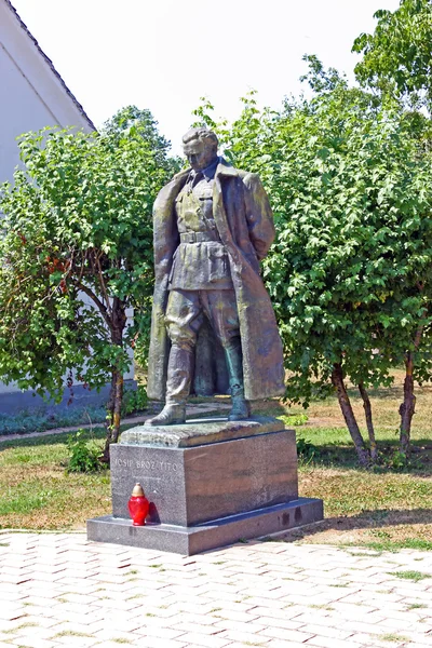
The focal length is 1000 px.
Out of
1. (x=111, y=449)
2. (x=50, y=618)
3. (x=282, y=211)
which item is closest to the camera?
(x=50, y=618)

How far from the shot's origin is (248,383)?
282 inches

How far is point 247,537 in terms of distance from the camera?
6855mm

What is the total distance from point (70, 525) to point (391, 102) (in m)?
5.85

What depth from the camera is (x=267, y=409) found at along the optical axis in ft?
58.1

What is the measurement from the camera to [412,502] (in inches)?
333

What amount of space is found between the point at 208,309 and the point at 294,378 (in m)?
3.77

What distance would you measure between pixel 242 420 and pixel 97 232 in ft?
12.3

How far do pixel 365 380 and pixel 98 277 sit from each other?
120 inches

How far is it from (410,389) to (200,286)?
14.7 feet

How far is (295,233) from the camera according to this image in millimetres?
10102

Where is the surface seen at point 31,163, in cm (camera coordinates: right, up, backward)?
(-196, 171, -1070)

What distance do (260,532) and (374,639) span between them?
94.2 inches

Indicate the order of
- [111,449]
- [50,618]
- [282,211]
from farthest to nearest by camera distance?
[282,211]
[111,449]
[50,618]

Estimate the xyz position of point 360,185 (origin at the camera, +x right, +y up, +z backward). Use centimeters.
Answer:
(145, 139, -1006)

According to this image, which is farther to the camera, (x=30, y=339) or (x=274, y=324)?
(x=30, y=339)

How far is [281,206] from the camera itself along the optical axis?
33.5ft

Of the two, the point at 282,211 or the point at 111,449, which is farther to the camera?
the point at 282,211

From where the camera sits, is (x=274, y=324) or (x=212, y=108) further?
(x=212, y=108)

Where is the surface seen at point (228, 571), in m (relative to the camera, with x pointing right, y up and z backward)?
(0.07, -1.47, -5.95)

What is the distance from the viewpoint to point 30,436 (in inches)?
576

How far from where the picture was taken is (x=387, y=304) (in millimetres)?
10359

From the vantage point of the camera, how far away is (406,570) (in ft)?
19.3
